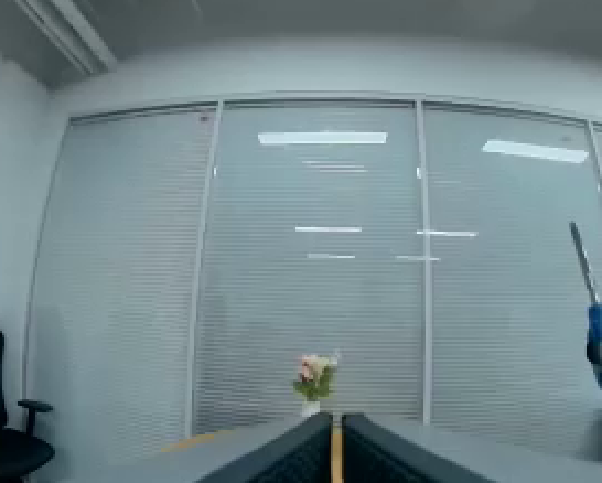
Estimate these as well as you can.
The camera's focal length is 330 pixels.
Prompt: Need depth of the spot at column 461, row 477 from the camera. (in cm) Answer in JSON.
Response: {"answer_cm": 6.2}

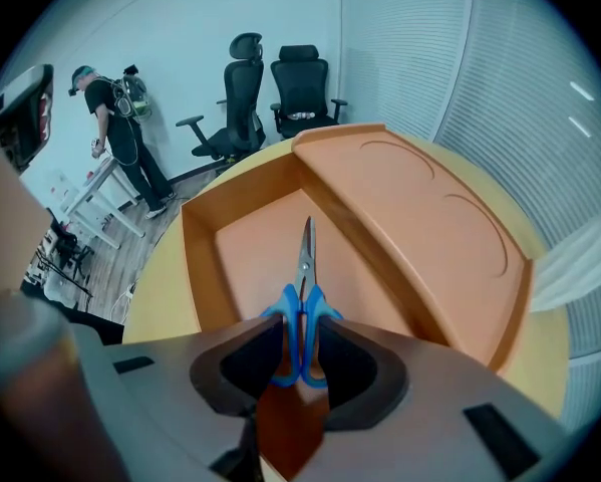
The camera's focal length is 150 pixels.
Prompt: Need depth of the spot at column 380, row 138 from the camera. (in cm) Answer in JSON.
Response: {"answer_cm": 15.9}

